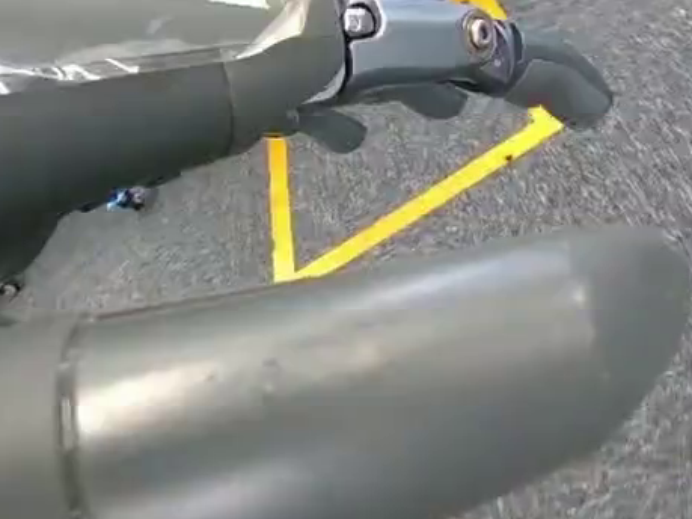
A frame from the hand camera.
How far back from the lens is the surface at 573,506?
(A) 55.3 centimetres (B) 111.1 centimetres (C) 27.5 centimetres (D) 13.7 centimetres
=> (A) 55.3 centimetres
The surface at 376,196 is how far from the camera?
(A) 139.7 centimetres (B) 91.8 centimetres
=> (B) 91.8 centimetres
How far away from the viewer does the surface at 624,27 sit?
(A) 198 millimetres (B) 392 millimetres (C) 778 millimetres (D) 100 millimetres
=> (C) 778 millimetres
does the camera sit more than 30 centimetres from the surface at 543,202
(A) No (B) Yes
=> (B) Yes
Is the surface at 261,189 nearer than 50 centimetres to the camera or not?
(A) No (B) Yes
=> (A) No
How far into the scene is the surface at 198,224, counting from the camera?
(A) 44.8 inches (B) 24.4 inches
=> (A) 44.8 inches
